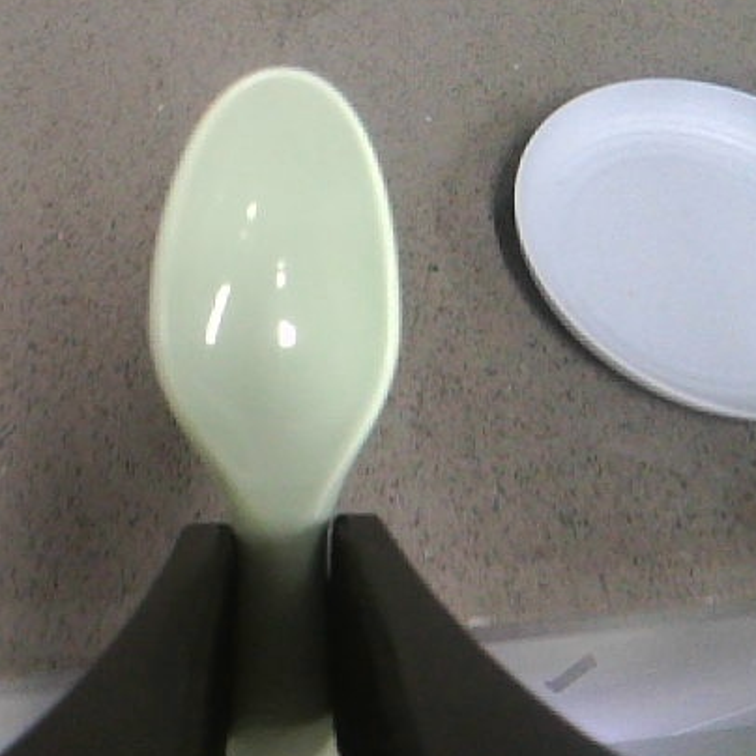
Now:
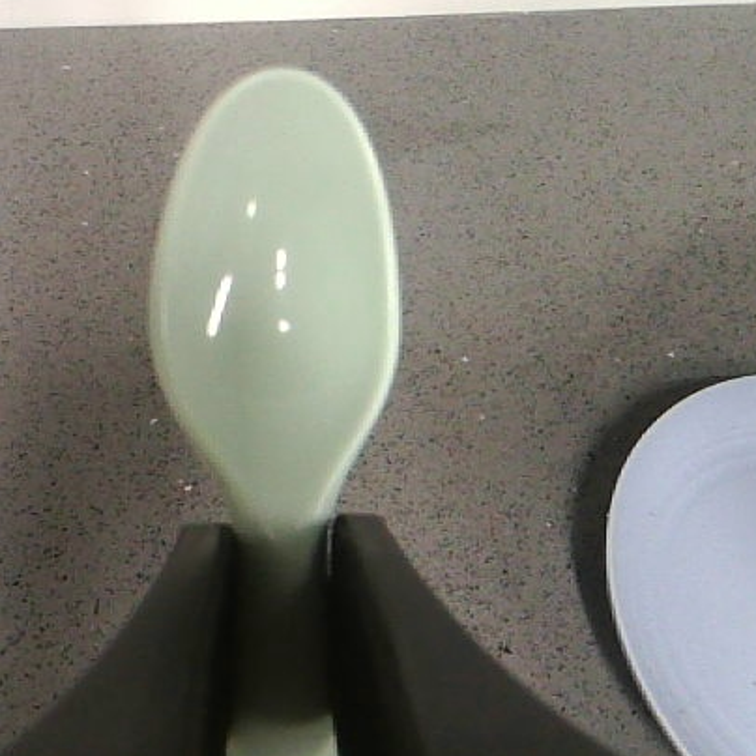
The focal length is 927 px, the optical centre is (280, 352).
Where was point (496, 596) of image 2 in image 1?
[429, 233]
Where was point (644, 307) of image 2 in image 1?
[569, 50]
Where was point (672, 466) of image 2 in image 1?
[576, 144]
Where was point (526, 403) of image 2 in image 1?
[465, 110]
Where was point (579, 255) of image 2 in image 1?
[518, 12]
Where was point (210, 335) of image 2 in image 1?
moved
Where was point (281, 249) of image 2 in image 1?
moved
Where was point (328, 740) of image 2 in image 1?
moved
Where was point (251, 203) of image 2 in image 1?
moved
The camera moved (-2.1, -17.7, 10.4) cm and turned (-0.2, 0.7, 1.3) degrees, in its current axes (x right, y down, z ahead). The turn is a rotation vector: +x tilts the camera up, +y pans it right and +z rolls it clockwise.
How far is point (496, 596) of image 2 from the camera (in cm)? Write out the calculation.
In image 1: (429, 233)
Lens distortion: small
Without the rotation = (429, 233) rotated by (0.2, -0.7, -1.3) degrees = (415, 227)
Parallax in y = 227 − 596 = -369 px
Pixels from centre = 227 − 352 = -125 px
Depth = (focal length × move down − pixels from centre × move ahead) / parallax = (927 × (-17.7) − (-125) × 10.4) / (-369) = (-16407.9 − (-1300)) / (-369) = -15107.9 / (-369) = 40.9 cm
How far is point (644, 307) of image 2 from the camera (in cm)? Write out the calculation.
In image 1: (569, 50)
Lens distortion: small
Without the rotation = (569, 50) rotated by (0.2, -0.7, -1.3) degrees = (550, 41)
Parallax in y = 41 − 307 = -266 px
Pixels from centre = 41 − 352 = -311 px
Depth = (focal length × move down − pixels from centre × move ahead) / parallax = (927 × (-17.7) − (-311) × 10.4) / (-266) = (-16407.9 − (-3234.4)) / (-266) = -13173.5 / (-266) = 49.5 cm
